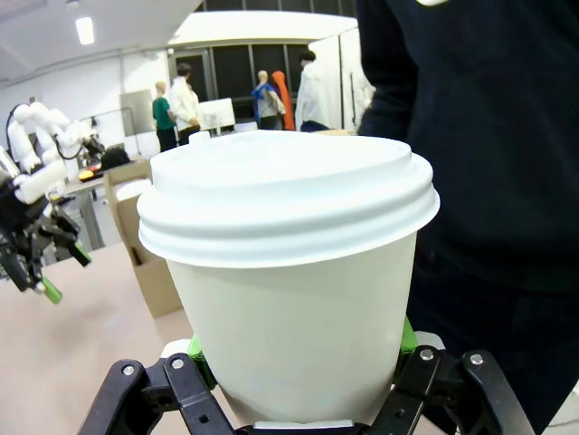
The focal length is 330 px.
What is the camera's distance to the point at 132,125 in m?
5.409

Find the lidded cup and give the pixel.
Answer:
(289, 272)

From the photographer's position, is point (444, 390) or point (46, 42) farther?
point (46, 42)

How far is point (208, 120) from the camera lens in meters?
4.644

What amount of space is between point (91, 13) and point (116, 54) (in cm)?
236.0

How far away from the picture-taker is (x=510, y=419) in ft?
0.210

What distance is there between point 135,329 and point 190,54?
6270 millimetres

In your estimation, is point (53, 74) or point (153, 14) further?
point (53, 74)

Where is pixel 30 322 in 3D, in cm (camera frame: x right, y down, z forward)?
(-48.8, 18.1, 46.4)

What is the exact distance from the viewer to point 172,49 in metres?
5.319

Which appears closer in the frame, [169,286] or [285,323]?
[285,323]

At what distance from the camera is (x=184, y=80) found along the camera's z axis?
3.781 metres

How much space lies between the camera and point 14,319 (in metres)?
0.470

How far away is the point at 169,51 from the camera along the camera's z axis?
5342 millimetres

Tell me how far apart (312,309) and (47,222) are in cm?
47.3

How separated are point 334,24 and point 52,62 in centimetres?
575.7

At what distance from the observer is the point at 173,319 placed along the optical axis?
47.0cm

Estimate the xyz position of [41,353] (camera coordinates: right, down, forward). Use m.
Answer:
(-0.392, 0.202, 0.387)
